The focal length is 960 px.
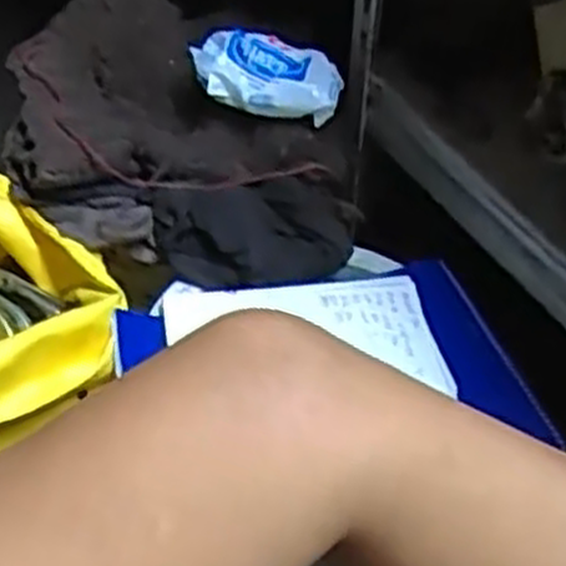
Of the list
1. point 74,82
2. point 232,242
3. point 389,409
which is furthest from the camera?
point 74,82

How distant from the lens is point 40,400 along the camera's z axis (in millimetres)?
682

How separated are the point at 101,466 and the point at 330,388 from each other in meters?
0.111

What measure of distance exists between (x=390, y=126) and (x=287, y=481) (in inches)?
20.49

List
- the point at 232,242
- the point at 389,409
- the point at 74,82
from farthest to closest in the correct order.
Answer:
the point at 74,82
the point at 232,242
the point at 389,409

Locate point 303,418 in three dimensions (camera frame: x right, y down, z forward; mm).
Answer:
(9, 61, 428)

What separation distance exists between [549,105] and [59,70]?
42.6 centimetres

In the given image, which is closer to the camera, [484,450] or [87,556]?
[87,556]

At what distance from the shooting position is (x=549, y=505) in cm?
46.8

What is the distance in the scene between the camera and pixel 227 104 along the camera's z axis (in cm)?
80.6

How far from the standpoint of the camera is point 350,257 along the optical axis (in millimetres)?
837

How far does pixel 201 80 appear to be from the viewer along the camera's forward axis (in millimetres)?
807

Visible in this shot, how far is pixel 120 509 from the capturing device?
0.404m

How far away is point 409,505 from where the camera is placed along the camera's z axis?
0.438m

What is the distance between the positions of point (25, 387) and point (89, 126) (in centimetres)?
24.2

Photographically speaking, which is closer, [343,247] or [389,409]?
[389,409]

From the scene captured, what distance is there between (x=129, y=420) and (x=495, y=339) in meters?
0.449

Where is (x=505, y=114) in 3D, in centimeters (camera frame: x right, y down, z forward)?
(19.1, -14.5, 84.8)

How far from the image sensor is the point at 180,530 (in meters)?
0.404

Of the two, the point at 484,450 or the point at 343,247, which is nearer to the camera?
the point at 484,450

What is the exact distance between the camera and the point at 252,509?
0.414 metres

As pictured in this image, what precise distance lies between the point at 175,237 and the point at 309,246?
0.384 ft

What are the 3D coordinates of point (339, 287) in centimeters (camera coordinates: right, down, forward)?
(4.6, 0.4, 79.1)
